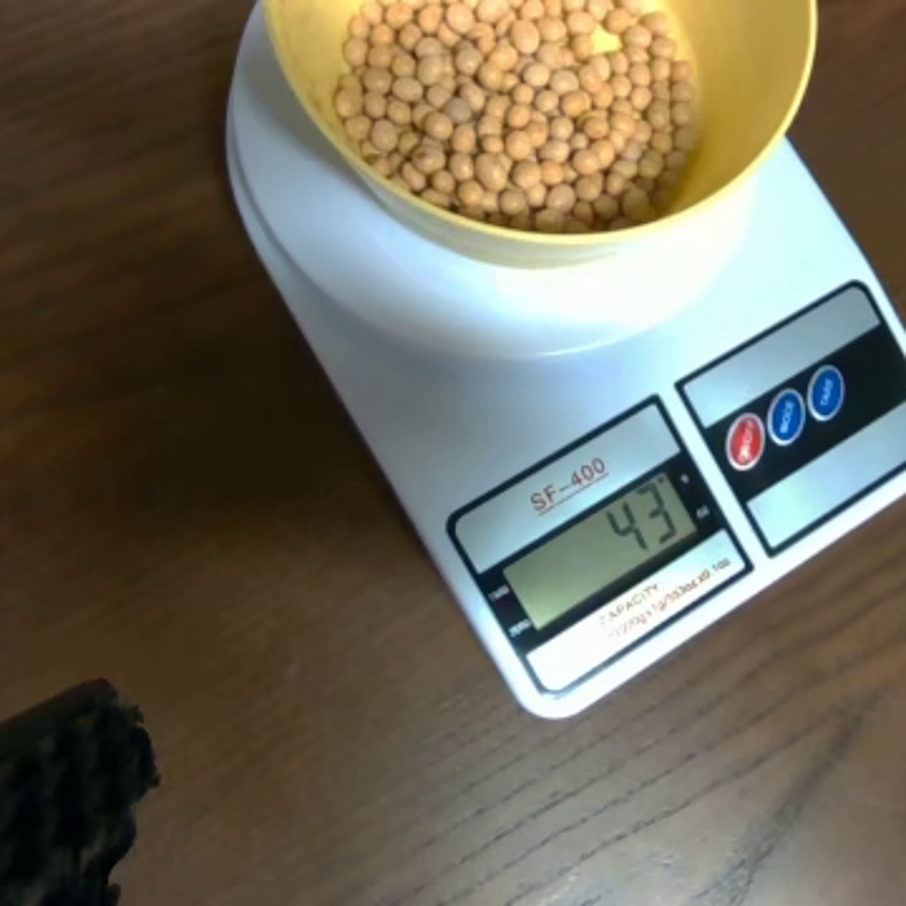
A gripper closing on the display seen at (612, 542) needs an opening of about 0.018 metres.
In the real scene, the pale yellow bowl seen at (741, 49) and the display seen at (612, 542) are separated by 0.129 metres, point to point.
Measured along its longest side, the display seen at (612, 542) is about 0.051 metres.
